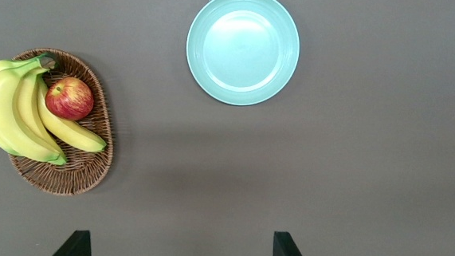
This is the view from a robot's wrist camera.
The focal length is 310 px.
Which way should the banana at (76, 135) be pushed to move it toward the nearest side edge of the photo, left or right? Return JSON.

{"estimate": "left"}

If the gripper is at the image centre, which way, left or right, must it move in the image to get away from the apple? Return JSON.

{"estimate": "right"}

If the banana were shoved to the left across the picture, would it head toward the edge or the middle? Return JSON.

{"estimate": "the edge"}

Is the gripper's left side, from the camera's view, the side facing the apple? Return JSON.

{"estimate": "yes"}

